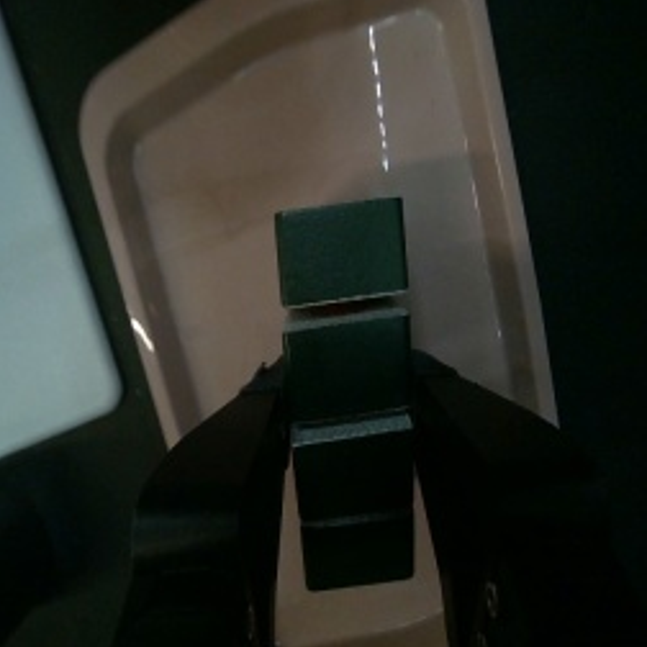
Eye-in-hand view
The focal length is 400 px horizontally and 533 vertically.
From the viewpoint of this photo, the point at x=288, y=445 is 12.3cm away.
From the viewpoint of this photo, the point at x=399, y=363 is 11.4cm away.
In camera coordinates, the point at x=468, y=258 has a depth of 16.5cm.
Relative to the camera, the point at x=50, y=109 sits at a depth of 16.2cm.
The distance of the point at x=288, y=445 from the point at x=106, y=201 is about 10.2cm.
